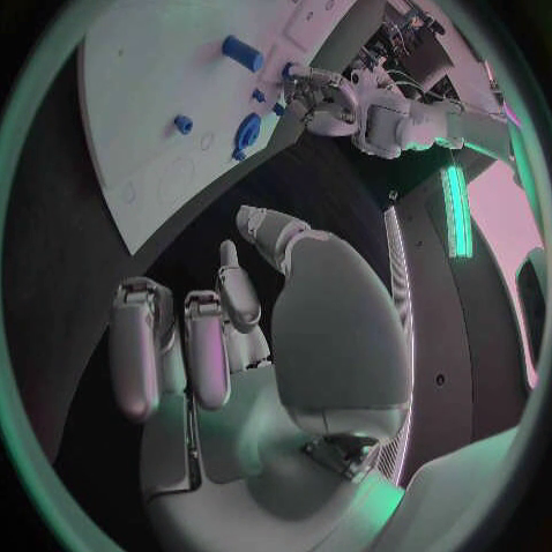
Along the viewing direction, how far away is the spot at x=362, y=193? Around 202 cm.
distance from camera to the spot at x=158, y=170? 12 cm, roughly.
Which object has the greater depth, the spot at x=219, y=163 or the spot at x=248, y=187? That would be the spot at x=248, y=187.
How far does the camera sit from the spot at x=401, y=185? Around 212 cm.
What's the depth of the spot at x=375, y=246 in this frame? I'd estimate 170 cm.
Camera-to-spot at x=407, y=236 range? Estimated at 177 cm.
